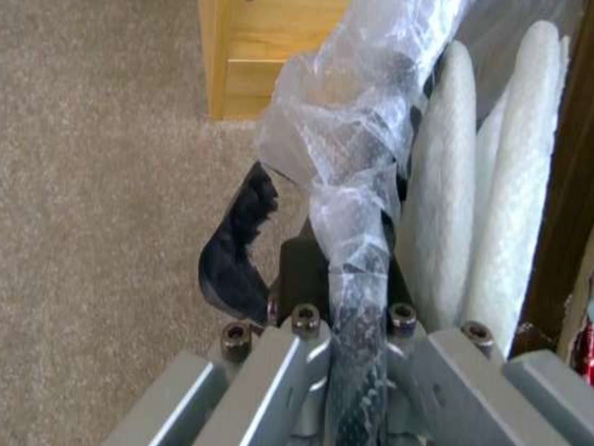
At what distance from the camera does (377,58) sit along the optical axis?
11.8 centimetres

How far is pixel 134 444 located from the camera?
64mm

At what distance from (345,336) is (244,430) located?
39mm

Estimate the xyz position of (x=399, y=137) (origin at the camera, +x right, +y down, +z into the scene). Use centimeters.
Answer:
(3.4, -2.1, 11.4)

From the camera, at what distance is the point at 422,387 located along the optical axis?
87 mm

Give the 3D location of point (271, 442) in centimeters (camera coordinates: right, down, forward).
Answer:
(-0.6, 3.5, 7.3)

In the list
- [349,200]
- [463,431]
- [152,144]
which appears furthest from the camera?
[152,144]

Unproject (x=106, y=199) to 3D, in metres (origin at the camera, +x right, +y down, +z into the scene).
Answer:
(-0.224, -0.020, 0.405)

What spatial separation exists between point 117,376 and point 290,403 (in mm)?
346

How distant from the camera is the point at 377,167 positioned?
0.111 meters

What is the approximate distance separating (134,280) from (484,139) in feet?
1.224

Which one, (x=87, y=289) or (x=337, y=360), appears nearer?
(x=337, y=360)

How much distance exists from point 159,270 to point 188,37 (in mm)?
258

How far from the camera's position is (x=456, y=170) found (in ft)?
0.373

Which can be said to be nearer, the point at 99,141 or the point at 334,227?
the point at 334,227

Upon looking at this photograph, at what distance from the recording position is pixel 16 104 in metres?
0.410

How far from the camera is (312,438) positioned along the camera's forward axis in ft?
0.307

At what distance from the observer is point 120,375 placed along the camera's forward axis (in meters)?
0.360

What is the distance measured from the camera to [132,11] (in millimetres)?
486

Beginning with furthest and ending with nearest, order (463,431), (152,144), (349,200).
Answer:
(152,144) > (349,200) > (463,431)

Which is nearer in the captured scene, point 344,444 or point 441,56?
point 344,444

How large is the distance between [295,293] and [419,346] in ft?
0.117
